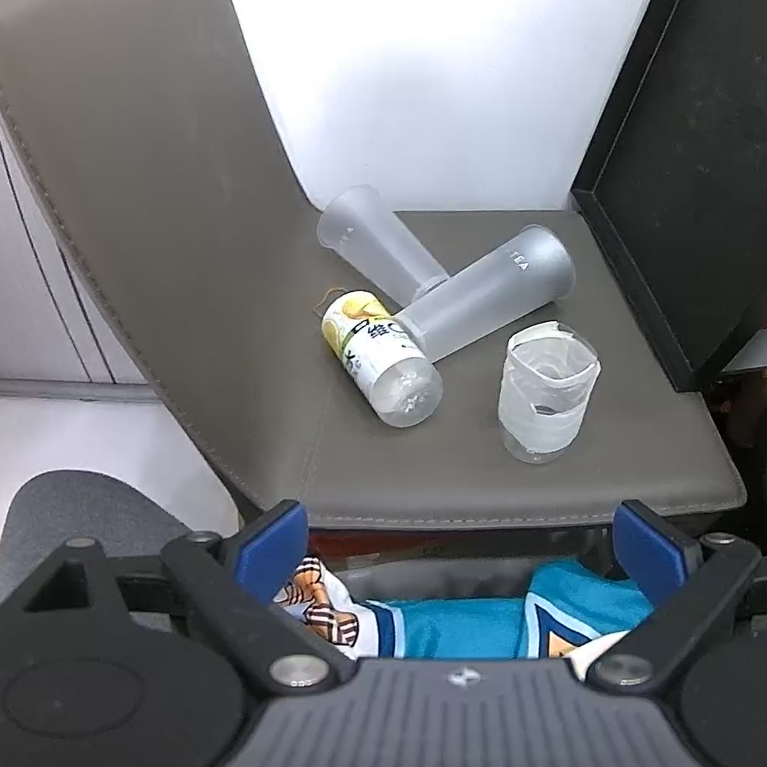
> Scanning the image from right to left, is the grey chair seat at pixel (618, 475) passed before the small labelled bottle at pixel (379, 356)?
yes
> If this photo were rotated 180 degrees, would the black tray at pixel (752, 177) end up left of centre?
yes
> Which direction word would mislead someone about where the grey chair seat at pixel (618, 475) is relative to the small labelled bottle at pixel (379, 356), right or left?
left
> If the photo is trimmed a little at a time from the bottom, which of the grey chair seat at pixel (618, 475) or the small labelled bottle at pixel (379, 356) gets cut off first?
the grey chair seat
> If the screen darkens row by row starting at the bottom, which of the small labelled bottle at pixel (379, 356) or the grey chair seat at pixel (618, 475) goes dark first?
the grey chair seat
